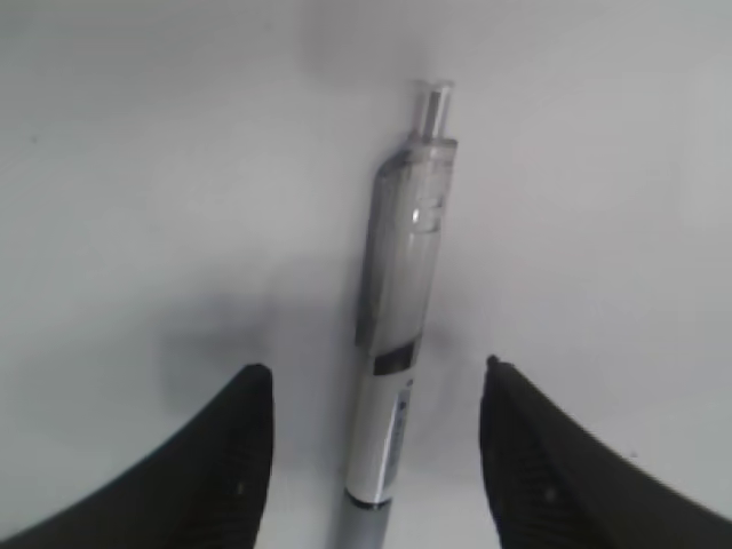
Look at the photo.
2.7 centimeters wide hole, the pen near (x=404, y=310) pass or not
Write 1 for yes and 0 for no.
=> 1
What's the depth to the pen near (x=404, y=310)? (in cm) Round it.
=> 12 centimeters
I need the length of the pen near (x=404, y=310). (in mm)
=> 92 millimeters
